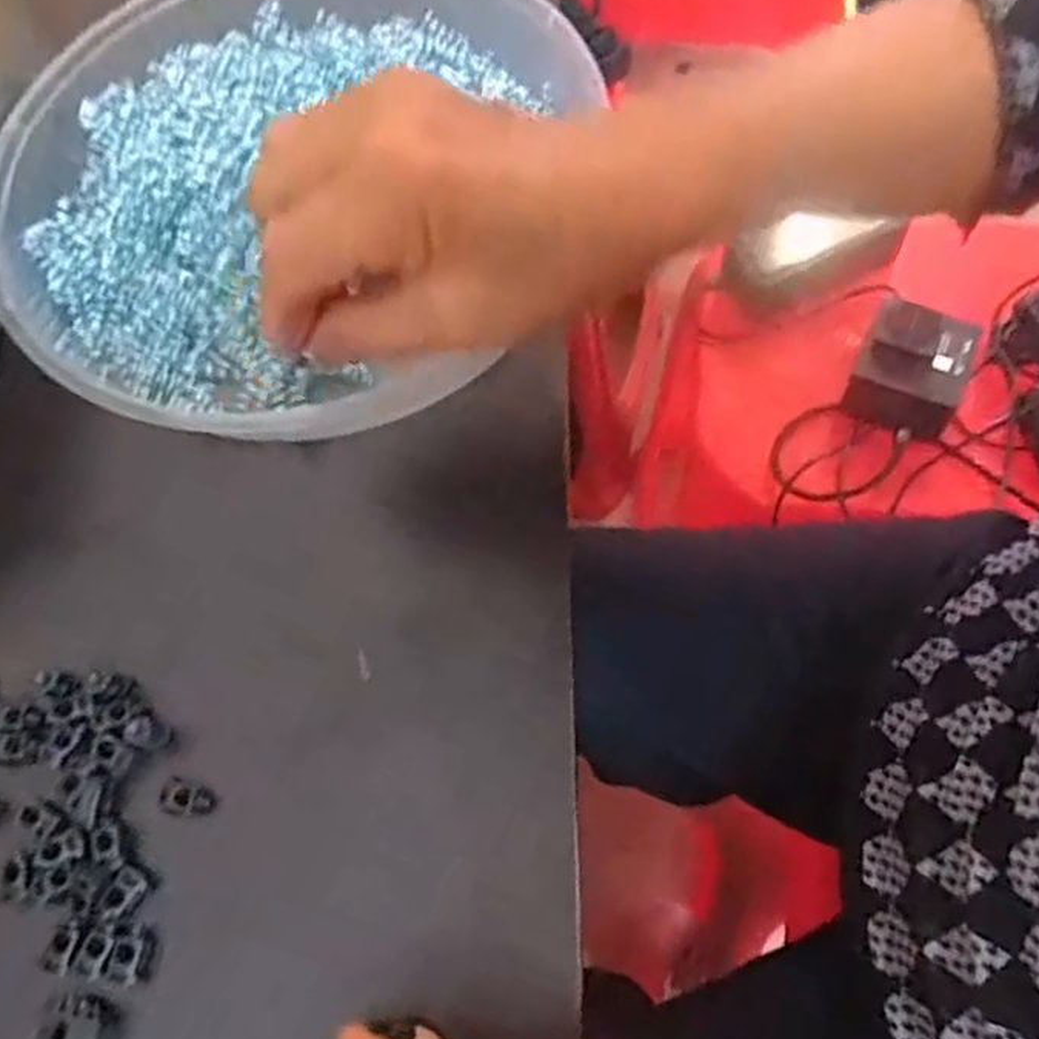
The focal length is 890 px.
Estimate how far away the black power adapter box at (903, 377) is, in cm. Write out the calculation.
Edges: (933, 309), (890, 430)
True size ≈ 8.6 cm
Size in the image = √((933 − 890)² + (430 − 309)²) = 128 px
Depth = focal length × true size / size in the image = 890 × 8.6 / 128 = 59.8 cm
